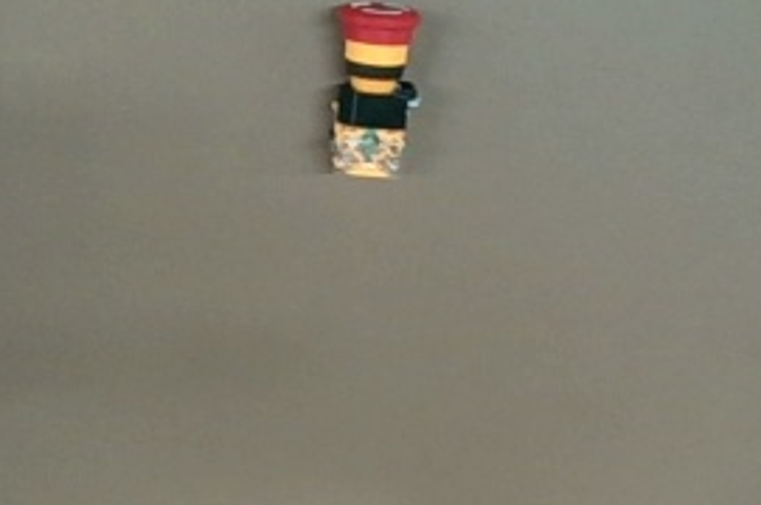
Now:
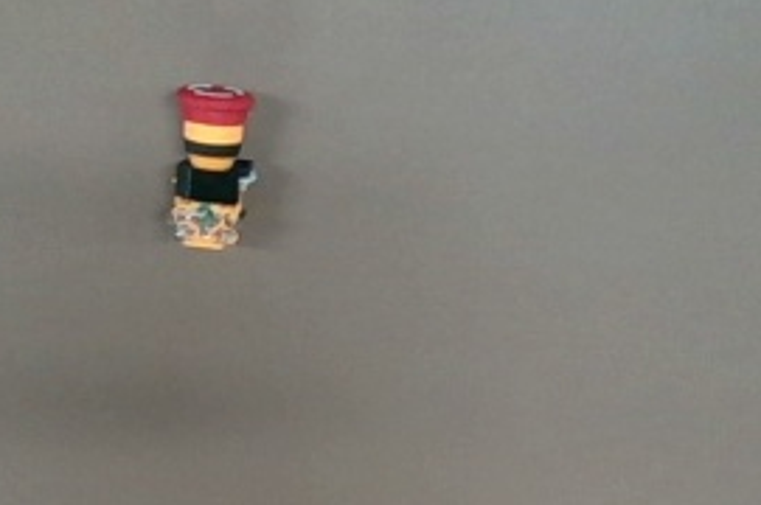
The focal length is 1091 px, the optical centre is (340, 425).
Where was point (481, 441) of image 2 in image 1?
[634, 361]
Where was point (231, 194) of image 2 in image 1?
[398, 119]
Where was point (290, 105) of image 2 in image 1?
[451, 21]
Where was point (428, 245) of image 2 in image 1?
[587, 162]
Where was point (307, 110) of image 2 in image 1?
[466, 25]
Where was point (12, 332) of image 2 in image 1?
[150, 277]
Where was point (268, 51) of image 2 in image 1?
out of view
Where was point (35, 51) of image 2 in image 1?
out of view
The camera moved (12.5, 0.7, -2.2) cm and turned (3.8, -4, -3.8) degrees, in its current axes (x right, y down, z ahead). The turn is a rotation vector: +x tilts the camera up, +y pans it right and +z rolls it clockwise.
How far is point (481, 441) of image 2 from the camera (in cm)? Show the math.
Match in image 1: (634, 361)
Lens distortion: small
Corrected for the turn = (634, 361) rotated by (-3.8, 4, 3.8) degrees = (718, 455)
Shift in x = 718 − 481 = 237 px
Pixels from centre = 718 − 340 = 378 px
Depth = (focal length × move right − pixels from centre × move ahead) / shift = (1091 × 12.5 − 378 × (-2.2)) / 237 = (13637.5 − (-831.6)) / 237 = 14469.1 / 237 = 61.1 cm
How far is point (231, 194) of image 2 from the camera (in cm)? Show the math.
Match in image 1: (398, 119)
Lens distortion: small
Corrected for the turn = (398, 119) rotated by (-3.8, 4, 3.8) degrees = (491, 201)
Shift in x = 491 − 231 = 260 px
Pixels from centre = 491 − 340 = 151 px
Depth = (focal length × move right − pixels from centre × move ahead) / shift = (1091 × 12.5 − 151 × (-2.2)) / 260 = (13637.5 − (-332.2)) / 260 = 13969.7 / 260 = 53.7 cm
